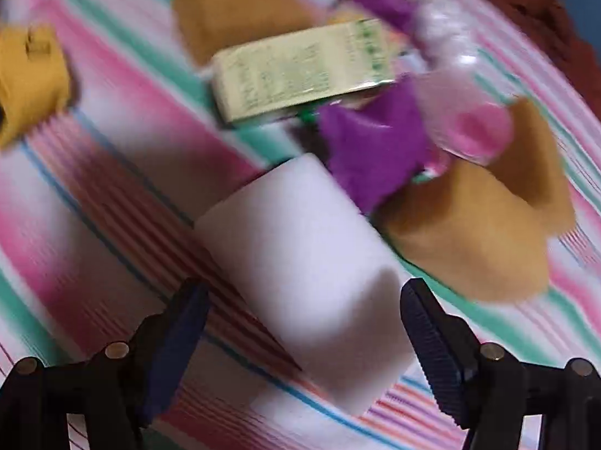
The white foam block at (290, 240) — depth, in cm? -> 11.3 cm
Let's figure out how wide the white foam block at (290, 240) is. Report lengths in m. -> 0.052 m
